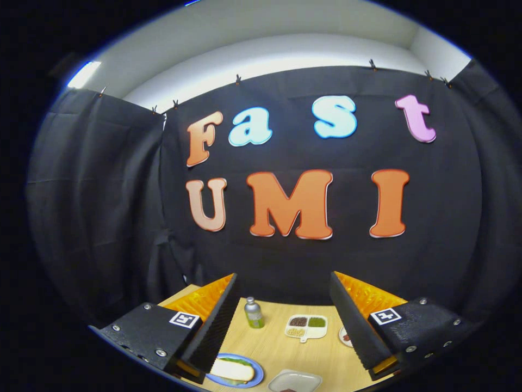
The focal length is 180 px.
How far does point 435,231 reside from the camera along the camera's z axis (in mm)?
434

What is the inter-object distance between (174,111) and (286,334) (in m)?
1.69

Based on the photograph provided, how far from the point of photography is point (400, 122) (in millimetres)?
509

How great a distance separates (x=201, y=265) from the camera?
1.05m

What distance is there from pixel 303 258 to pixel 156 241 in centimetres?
93.3

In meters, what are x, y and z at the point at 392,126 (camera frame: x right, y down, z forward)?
(0.516, -0.336, 0.525)

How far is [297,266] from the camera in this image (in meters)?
0.69

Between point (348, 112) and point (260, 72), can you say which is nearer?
point (348, 112)

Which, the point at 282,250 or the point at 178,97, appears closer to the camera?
the point at 282,250

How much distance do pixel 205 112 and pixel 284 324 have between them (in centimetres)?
133.0

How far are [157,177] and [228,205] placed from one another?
0.64m

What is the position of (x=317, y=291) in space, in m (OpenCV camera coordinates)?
(0.234, 0.481, 0.648)

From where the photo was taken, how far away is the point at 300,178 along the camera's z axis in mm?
679

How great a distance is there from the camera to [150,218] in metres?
1.01

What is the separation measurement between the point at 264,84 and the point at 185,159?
677mm

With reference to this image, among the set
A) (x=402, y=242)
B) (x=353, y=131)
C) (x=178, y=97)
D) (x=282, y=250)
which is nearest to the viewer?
(x=402, y=242)

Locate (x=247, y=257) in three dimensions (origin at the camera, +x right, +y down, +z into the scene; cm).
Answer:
(-7.3, 33.4, 81.0)

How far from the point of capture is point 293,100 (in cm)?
72.2

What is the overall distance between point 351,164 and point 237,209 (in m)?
0.54

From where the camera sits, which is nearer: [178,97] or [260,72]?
[260,72]

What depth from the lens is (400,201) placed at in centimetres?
51.2

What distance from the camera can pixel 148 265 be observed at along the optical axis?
36.37 inches

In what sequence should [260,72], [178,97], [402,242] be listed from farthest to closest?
[178,97] > [260,72] > [402,242]
